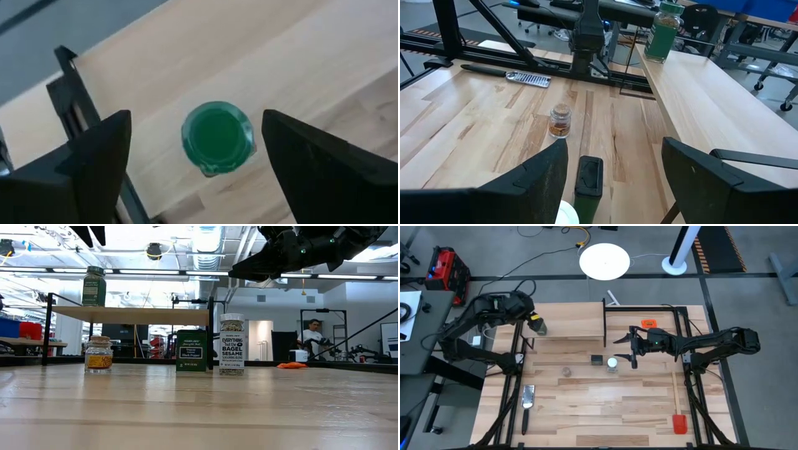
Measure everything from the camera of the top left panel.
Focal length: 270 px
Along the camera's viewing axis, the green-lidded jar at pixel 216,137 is 165 millimetres out.
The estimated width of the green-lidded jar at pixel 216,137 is 44 millimetres.
